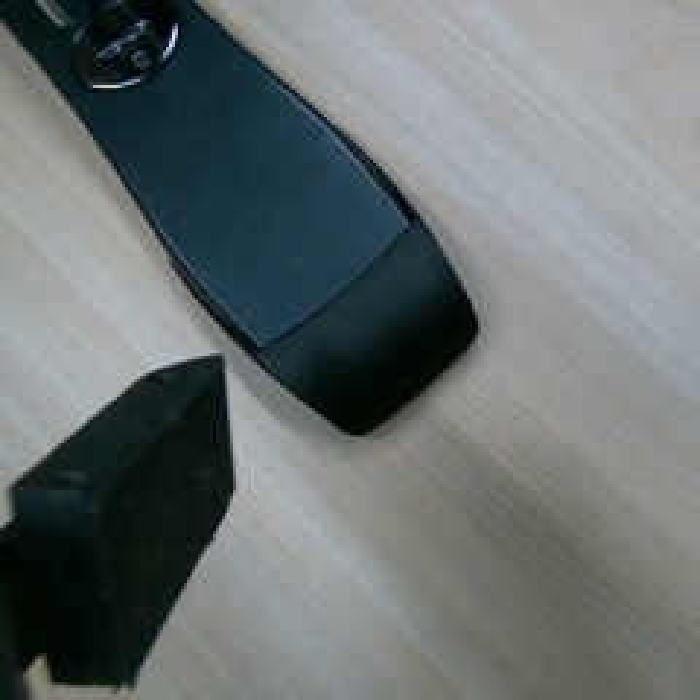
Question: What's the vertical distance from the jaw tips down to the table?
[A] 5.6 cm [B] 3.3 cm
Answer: B

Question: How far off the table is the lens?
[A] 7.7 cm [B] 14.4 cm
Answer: B

